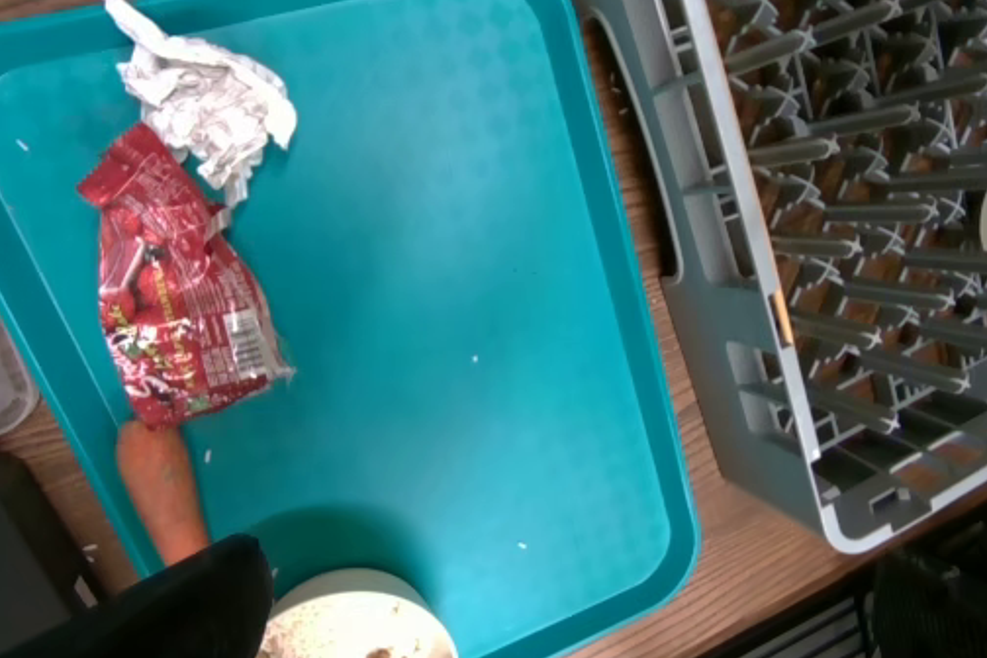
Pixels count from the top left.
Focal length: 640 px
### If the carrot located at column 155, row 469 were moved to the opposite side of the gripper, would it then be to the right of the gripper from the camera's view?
Yes.

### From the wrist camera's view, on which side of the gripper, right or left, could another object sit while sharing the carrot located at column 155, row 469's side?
Left.

